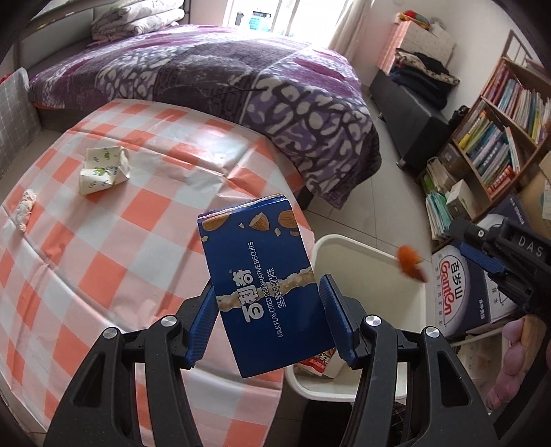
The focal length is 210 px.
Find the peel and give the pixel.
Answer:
(408, 261)

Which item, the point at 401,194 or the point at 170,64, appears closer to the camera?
the point at 170,64

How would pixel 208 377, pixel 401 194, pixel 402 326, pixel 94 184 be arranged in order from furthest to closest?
pixel 401 194
pixel 402 326
pixel 94 184
pixel 208 377

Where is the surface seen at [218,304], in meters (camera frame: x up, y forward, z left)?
(-0.039, 0.102, 0.027)

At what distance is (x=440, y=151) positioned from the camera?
779 millimetres

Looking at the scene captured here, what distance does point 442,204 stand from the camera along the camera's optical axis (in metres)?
0.685

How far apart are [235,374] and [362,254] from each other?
0.243 m

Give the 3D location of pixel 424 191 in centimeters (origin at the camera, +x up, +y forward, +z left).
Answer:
(20.3, 95.3, -85.8)

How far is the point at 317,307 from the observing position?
0.103 meters

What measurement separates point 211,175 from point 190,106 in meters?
0.265

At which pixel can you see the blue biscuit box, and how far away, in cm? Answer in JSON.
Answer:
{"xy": [262, 285], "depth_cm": 10.5}

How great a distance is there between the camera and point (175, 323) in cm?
7.1

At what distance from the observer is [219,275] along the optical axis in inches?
4.17

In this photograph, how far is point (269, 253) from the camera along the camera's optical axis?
0.110 meters

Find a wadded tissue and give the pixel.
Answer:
[26,210]

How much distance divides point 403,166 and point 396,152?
19.3cm

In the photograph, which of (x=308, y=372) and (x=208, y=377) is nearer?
(x=208, y=377)

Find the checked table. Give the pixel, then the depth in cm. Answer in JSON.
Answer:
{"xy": [103, 241], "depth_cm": 20.9}

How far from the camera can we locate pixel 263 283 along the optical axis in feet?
0.345

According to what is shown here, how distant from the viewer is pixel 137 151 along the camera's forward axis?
285mm

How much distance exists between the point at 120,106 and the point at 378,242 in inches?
35.02

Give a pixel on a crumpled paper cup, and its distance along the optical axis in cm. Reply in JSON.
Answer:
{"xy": [103, 169], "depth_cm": 23.5}
